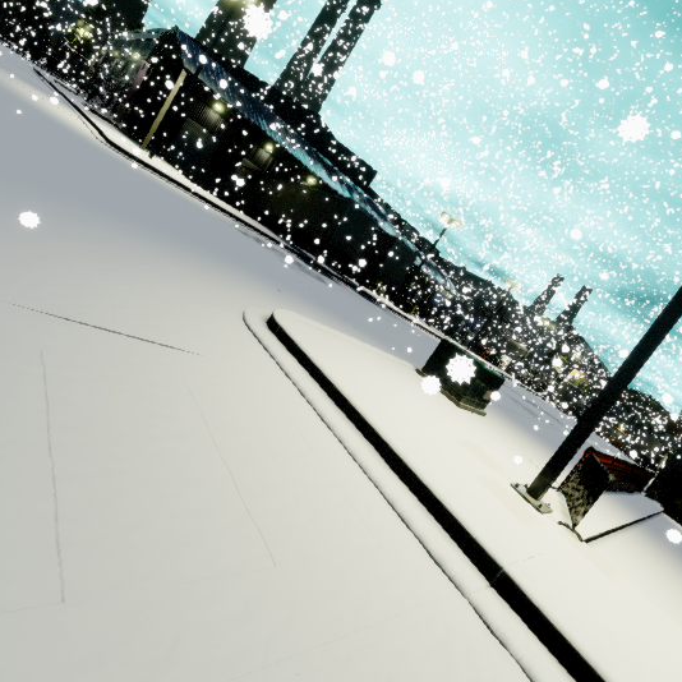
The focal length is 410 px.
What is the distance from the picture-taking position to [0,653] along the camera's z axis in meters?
1.44

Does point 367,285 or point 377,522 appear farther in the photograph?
point 367,285

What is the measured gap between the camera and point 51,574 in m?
1.73

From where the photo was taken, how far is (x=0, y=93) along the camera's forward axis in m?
13.0

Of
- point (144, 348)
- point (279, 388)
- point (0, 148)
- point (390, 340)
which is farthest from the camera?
point (390, 340)

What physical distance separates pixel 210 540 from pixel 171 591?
36 cm

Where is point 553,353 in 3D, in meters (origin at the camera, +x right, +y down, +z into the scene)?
(40.91, 2.15, 76.20)

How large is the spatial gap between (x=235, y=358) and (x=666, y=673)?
16.1ft

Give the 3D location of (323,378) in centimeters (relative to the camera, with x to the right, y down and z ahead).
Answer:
(-21, 48, 539)

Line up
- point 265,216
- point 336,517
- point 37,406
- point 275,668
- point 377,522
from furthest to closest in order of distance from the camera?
point 265,216 → point 377,522 → point 336,517 → point 37,406 → point 275,668

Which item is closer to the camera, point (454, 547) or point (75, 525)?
point (75, 525)

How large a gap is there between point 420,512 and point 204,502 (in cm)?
214

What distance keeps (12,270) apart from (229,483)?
109 inches

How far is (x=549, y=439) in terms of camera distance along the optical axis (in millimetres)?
14127

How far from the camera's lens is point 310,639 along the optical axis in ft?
6.94

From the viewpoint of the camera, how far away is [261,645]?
6.36 feet

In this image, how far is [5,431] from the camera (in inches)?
86.7

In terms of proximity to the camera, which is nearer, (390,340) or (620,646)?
(620,646)

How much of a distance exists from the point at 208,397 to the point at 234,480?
1010 millimetres

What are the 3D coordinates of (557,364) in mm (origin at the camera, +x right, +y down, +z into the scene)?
(3008, 314, 5507)

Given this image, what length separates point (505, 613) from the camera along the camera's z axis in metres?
3.18

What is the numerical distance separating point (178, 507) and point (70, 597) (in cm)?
70

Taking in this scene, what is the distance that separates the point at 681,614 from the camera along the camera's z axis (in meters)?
5.58
